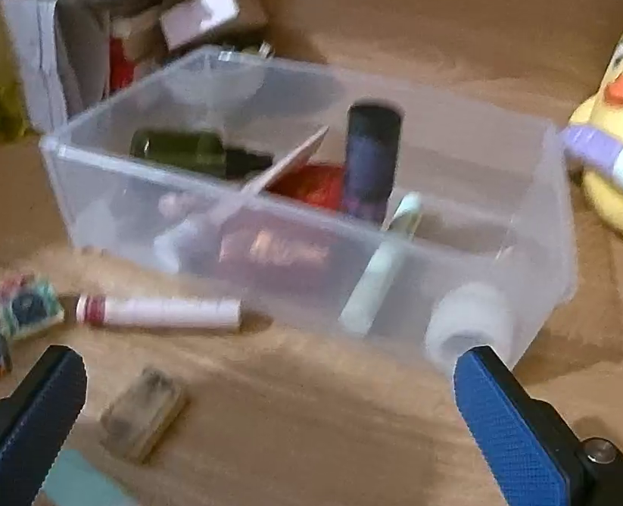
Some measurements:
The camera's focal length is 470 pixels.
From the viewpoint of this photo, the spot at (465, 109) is 28 centimetres away.
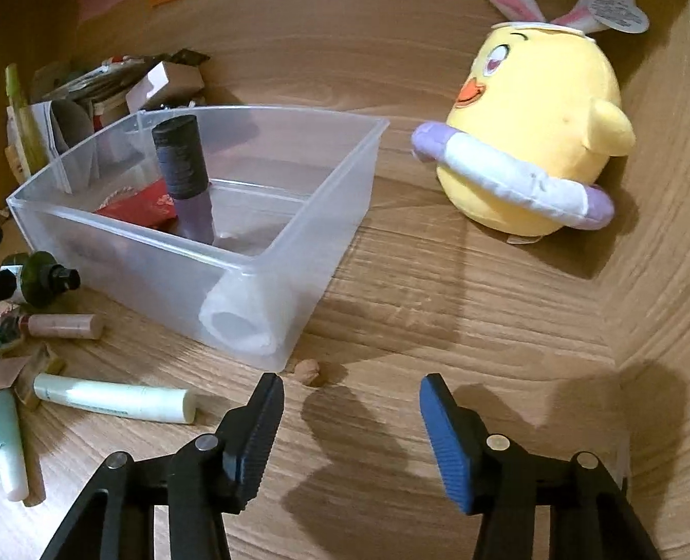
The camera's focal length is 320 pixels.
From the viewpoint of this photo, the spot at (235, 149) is 24 centimetres away.
